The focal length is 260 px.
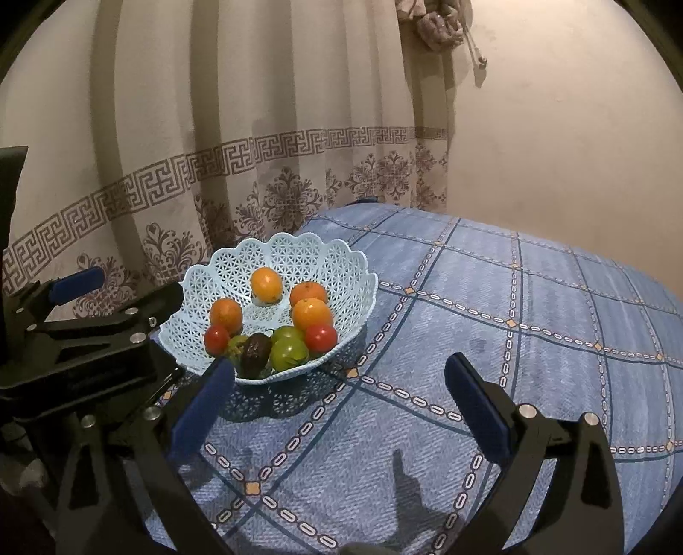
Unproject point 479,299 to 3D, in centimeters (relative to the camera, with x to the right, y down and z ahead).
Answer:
(16.4, 2.0, 27.8)

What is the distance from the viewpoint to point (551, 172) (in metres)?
0.705

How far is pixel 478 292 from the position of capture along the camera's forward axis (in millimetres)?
288

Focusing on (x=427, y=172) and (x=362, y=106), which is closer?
(x=362, y=106)

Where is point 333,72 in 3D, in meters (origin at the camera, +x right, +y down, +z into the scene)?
(-0.014, -0.461, 0.445)

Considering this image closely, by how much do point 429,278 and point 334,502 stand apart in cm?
26.6

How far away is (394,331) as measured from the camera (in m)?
0.253

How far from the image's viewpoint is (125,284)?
0.973 feet

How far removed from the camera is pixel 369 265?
0.351 metres

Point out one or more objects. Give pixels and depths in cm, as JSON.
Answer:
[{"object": "lattice fruit basket", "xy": [325, 265], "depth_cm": 31.0}, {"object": "blue checked bed", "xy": [491, 342], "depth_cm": 22.7}]

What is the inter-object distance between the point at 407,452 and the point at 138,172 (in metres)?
0.379

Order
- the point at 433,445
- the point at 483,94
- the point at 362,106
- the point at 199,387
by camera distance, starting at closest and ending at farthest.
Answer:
the point at 199,387, the point at 433,445, the point at 362,106, the point at 483,94

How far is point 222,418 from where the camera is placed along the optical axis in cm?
18.0

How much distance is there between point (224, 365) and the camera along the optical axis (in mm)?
95

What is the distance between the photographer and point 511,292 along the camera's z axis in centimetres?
28.2

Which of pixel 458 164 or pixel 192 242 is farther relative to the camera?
pixel 458 164

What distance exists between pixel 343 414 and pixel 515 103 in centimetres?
114.5

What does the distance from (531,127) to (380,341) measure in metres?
1.046
